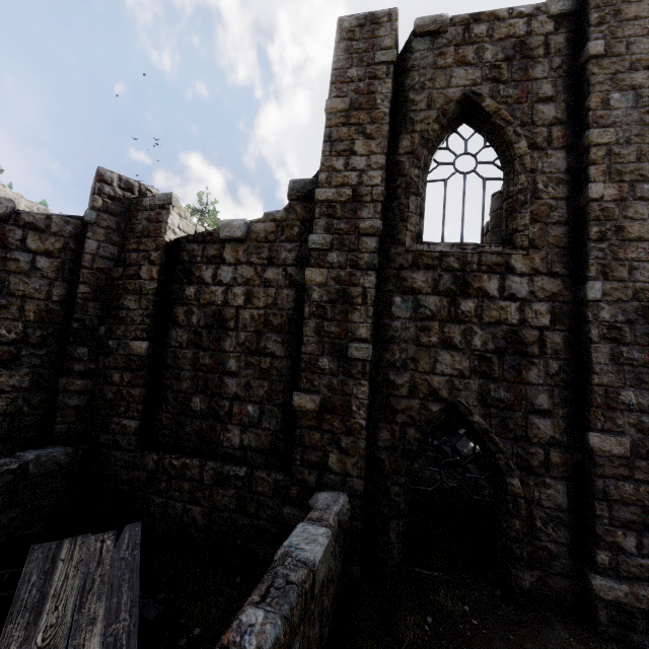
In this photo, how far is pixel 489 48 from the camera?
645 cm

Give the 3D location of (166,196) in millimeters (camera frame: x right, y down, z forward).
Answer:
(-3586, -2917, 7379)

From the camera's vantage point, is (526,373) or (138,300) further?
(138,300)

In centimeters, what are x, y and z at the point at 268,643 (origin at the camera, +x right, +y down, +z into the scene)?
(-42, 239, 243)

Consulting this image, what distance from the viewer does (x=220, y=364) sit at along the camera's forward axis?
6.79 metres

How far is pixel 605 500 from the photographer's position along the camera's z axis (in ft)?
15.6

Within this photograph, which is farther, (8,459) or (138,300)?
(138,300)

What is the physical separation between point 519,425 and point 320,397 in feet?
11.0

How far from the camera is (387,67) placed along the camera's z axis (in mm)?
6539

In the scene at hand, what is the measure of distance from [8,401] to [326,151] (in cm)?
808

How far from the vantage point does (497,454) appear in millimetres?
5441

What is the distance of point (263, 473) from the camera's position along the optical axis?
19.9ft

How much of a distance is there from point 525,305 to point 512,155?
116 inches

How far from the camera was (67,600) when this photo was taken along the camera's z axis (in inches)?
170

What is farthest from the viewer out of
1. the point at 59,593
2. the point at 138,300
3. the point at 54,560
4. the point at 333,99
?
the point at 138,300

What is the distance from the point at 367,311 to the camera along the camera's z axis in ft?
19.2

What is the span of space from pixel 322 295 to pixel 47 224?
6.11 metres

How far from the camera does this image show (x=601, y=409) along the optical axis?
4906 mm

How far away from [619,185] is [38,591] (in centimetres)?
1053

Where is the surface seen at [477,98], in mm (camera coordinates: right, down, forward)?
(3006, -4443, 6391)

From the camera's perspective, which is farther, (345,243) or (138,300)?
(138,300)

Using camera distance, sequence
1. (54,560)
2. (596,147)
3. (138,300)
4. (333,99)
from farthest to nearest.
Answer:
(138,300) → (333,99) → (596,147) → (54,560)

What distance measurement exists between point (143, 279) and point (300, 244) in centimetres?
360
